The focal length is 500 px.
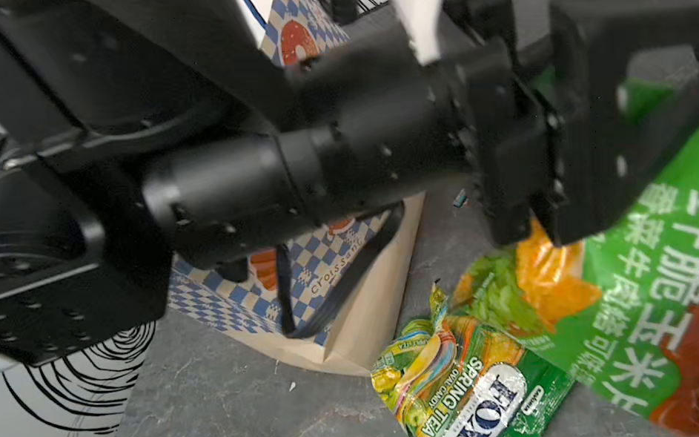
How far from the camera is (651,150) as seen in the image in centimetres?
14.5

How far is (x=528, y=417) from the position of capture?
0.37 metres

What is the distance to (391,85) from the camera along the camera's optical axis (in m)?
0.15

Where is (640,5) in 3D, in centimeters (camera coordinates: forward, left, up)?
(12.2, -7.4, 5.0)

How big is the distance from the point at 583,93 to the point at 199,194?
11.7cm

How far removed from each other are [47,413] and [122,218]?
0.78 metres

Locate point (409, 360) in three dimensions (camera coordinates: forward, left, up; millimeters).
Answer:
(427, -53, -117)

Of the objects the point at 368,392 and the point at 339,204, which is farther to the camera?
the point at 368,392

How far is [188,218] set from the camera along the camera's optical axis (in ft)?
0.54

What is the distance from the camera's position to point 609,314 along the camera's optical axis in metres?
0.19

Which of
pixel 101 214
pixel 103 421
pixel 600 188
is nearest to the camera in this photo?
pixel 600 188

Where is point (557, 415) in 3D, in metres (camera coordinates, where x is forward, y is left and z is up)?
(0.365, -0.160, -0.141)

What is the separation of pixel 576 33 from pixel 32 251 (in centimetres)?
16.6

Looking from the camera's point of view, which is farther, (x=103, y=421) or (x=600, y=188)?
(x=103, y=421)

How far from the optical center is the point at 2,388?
74.9 centimetres

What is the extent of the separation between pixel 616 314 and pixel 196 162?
0.537 ft

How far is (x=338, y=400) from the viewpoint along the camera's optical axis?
0.52m

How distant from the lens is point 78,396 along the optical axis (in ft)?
2.67

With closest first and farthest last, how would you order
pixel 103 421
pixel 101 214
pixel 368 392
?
pixel 101 214 < pixel 368 392 < pixel 103 421

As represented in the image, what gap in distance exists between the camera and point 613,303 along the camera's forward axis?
7.31 inches

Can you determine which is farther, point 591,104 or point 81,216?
point 81,216

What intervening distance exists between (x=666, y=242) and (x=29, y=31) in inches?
7.95

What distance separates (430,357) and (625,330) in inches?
9.15
